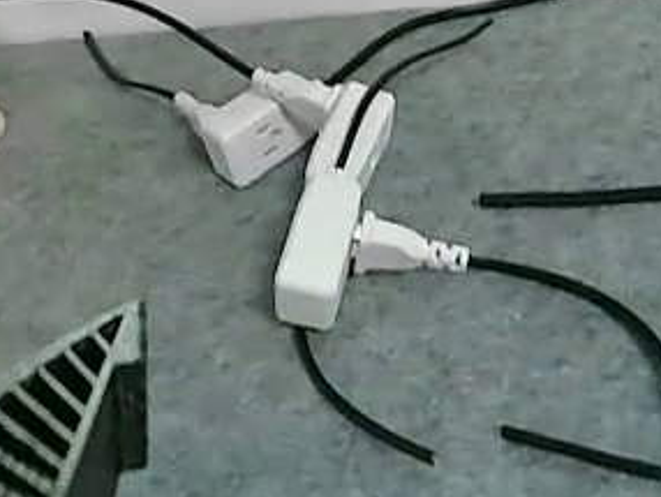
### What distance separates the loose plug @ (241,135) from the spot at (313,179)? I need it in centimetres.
Roughly 6.2 centimetres in a straight line.

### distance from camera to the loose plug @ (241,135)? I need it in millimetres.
422 millimetres, roughly.

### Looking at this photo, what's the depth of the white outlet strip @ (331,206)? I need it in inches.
Somewhere near 14.2 inches.

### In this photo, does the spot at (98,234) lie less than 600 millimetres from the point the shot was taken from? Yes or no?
Yes.

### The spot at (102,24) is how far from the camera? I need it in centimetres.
Depth: 55.4 centimetres.

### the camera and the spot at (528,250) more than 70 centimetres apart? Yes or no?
No.

